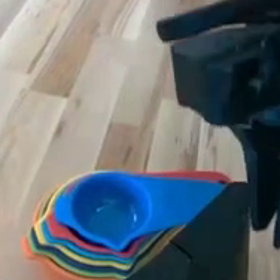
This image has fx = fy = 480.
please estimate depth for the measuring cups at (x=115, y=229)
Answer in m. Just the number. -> 0.323
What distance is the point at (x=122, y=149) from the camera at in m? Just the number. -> 0.454
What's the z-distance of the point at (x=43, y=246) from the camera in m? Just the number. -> 0.312
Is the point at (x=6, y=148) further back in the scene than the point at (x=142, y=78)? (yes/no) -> No.
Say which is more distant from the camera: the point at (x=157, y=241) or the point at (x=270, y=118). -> point at (x=157, y=241)
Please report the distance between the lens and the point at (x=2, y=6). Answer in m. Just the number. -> 0.581
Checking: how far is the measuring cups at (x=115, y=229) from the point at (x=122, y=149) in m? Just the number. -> 0.141
